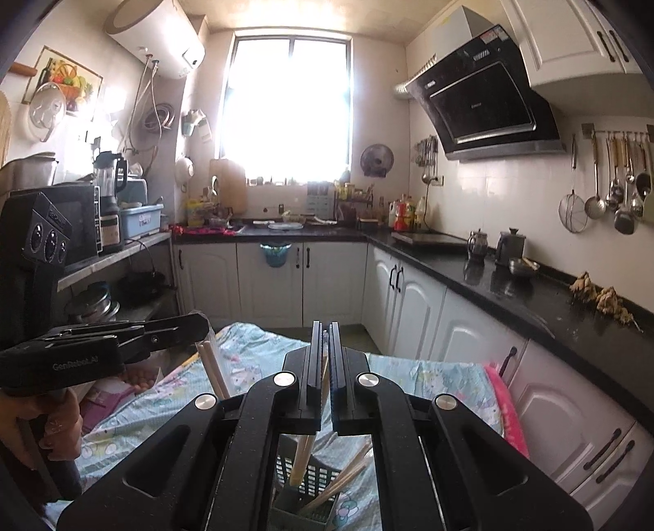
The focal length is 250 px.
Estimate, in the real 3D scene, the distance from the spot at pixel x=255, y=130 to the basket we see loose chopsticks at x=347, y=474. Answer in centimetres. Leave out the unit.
222.8
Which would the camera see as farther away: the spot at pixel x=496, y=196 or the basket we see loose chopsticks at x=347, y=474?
spot at pixel x=496, y=196
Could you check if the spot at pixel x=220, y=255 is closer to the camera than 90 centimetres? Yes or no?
No
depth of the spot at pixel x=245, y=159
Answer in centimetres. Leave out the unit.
187.7
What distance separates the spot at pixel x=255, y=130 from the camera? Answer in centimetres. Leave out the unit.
183.6
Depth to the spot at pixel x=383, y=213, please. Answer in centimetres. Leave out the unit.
200.7
